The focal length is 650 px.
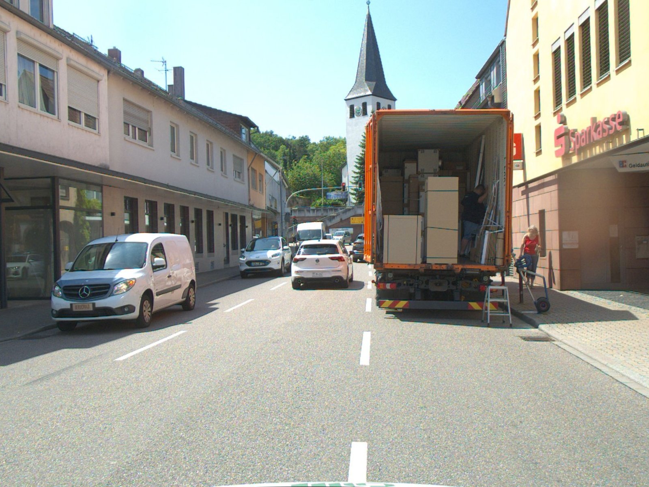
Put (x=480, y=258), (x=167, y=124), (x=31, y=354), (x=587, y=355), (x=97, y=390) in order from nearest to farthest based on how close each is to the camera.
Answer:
(x=97, y=390) < (x=587, y=355) < (x=31, y=354) < (x=480, y=258) < (x=167, y=124)

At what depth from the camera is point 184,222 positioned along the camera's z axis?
94.2 ft

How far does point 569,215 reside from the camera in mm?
17236

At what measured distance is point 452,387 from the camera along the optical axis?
699 centimetres

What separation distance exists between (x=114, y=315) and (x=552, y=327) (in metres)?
7.86

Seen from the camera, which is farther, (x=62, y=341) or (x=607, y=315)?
(x=607, y=315)

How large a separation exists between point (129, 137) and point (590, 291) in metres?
15.9

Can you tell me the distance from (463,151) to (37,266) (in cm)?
1249

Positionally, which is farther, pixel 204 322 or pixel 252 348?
pixel 204 322

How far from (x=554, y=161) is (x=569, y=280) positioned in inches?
118

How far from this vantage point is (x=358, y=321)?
1231 centimetres

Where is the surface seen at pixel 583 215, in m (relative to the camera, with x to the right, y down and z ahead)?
(6.80, -0.70, 17.39)

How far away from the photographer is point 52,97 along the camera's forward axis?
57.4ft

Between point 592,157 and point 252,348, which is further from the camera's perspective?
point 592,157

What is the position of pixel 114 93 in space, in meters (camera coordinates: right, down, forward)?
(-6.97, -4.75, 21.59)

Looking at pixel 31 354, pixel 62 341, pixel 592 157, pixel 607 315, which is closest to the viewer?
pixel 31 354

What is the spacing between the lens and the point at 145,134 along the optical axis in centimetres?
2487

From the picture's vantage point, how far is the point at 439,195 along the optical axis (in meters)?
12.7

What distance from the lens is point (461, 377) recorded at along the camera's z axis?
24.7 feet

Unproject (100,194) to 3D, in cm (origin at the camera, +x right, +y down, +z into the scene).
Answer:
(-706, -147, 2045)

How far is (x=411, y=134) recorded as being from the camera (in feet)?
52.4

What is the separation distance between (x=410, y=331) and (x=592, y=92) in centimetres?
723

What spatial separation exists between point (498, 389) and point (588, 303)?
8.21 meters
